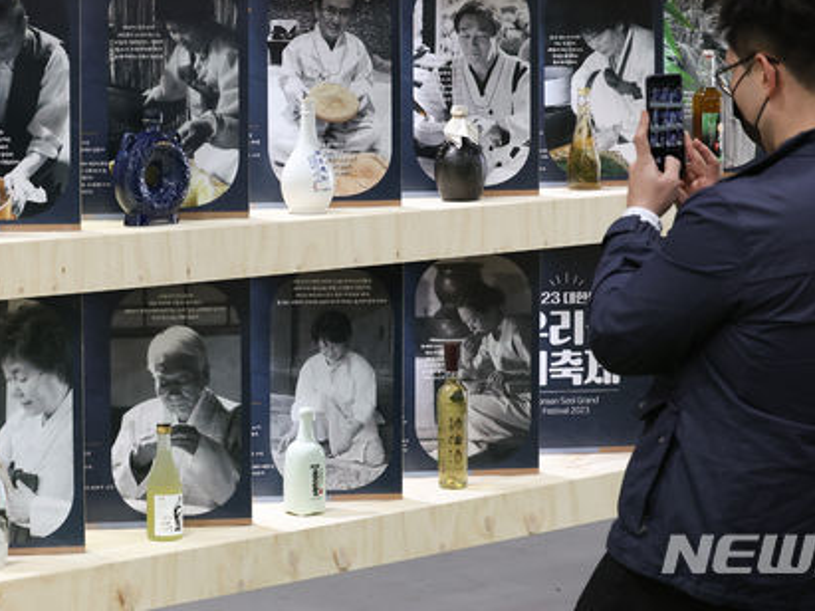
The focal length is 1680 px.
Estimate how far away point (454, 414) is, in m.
3.240
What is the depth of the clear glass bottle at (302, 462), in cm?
303.9
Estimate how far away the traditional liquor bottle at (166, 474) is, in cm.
289.5
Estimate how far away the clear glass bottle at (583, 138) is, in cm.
341.8
